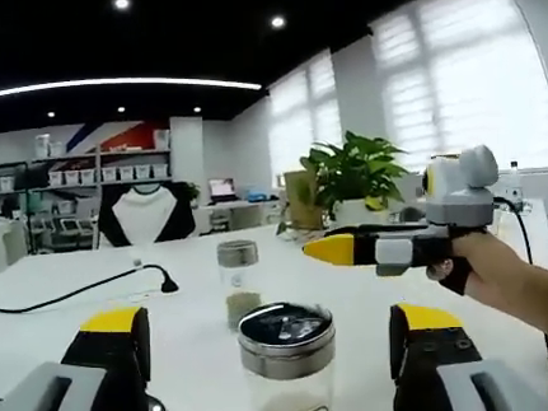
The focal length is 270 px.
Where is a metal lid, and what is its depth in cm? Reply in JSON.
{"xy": [239, 252], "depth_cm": 32.9}
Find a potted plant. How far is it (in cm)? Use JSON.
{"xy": [355, 174], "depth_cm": 84.9}
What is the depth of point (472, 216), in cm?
18.2
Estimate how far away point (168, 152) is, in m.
4.872
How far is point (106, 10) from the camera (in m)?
1.965
